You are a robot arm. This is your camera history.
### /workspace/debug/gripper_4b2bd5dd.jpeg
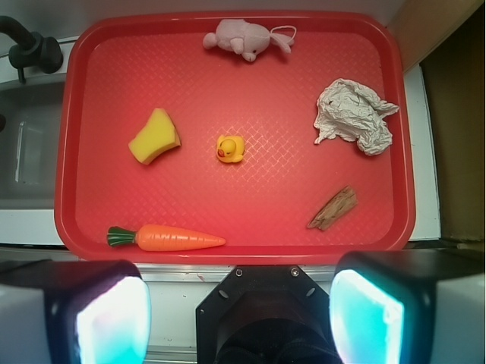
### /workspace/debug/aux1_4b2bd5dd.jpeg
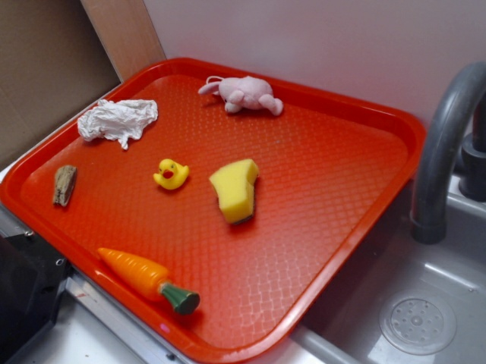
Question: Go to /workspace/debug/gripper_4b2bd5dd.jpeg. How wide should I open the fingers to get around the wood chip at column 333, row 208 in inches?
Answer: 0.9 in.

